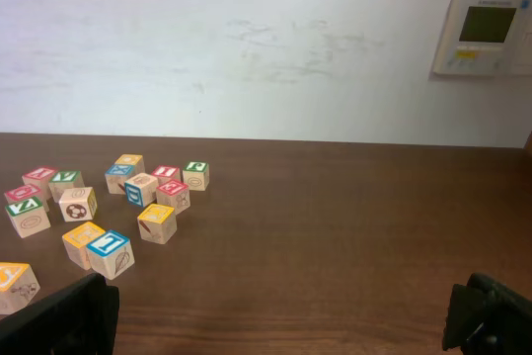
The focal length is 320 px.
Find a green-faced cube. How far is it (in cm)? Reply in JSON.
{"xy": [195, 172], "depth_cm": 44.2}
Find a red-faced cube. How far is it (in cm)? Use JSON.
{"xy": [174, 196], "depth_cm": 39.3}
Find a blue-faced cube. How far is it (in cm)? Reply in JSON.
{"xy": [110, 252], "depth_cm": 30.1}
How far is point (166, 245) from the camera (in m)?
0.36
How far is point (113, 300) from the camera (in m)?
0.09
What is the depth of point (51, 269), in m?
0.32
